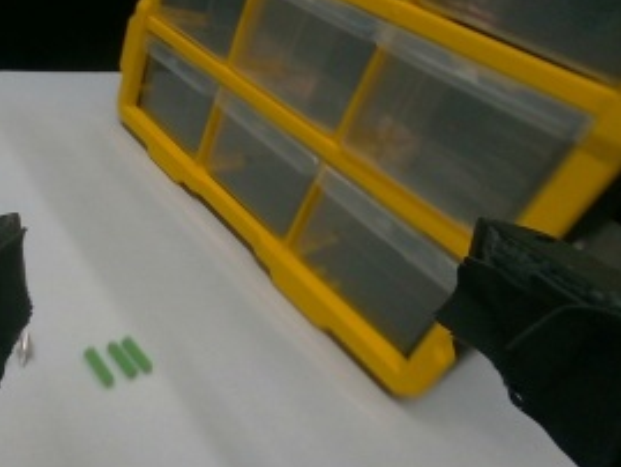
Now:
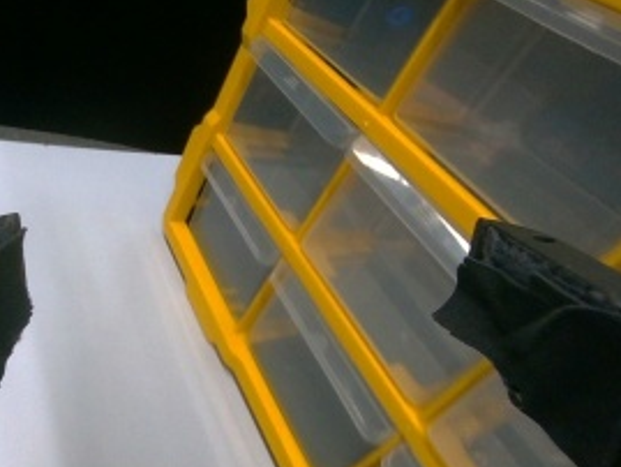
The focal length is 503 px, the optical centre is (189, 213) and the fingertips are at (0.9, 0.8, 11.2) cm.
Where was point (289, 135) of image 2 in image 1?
[208, 12]
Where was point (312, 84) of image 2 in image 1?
out of view
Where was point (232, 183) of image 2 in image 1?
[169, 49]
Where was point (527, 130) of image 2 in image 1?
out of view
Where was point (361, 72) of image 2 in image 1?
out of view
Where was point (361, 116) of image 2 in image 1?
out of view
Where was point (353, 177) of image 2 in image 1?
out of view
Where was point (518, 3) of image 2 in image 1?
out of view
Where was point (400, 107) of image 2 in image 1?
out of view
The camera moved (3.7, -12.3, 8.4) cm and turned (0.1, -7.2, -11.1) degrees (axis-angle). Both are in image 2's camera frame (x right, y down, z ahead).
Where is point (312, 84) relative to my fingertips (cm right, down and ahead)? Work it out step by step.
Match in image 1: out of view, so can't triangulate
Depth by eye ≈ 30.2 cm
Right of the camera = (x − centre x) × depth ÷ focal length = (312 − 189) × 30.2 ÷ 503 = 7.4 cm
Down from the camera = (y − centre y) × depth ÷ focal length = (84 − 213) × 30.2 ÷ 503 = -7.7 cm
From the fingertips = (right, down, depth) − fingertips = (7.4, -7.7, 30.2) − (0.9, 0.8, 11.2) = (6.5, -8.5, 19.0) cm
Between the fingers? no
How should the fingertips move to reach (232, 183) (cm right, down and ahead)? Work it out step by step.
Match in image 1: (169, 49)
Lens distortion: small
Without the rotation = (169, 49) rotated by (-0.1, 7.2, 11.1) degrees = (264, 54)
Disparity in y = 54 − 183 = -129 px
Pixels from centre = 54 − 213 = -159 px
Depth = (focal length × move down − pixels from centre × move ahead) ÷ disparity = (503 × (-12.3) − (-159) × 8.4) ÷ (-129) = (-6186.9 − (-1335.6)) ÷ (-129) = -4851.3 ÷ (-129) = 37.6 cm
Right of the camera = (x − centre x) × depth ÷ focal length = (232 − 189) × 37.6 ÷ 503 = 3.2 cm
Down from the camera = (y − centre y) × depth ÷ focal length = (183 − 213) × 37.6 ÷ 503 = -2.2 cm
From the fingertips = (right, down, depth) − fingertips = (3.2, -2.2, 37.6) − (0.9, 0.8, 11.2) = (2.3, -3.0, 26.4) cm
Between the fingers? no
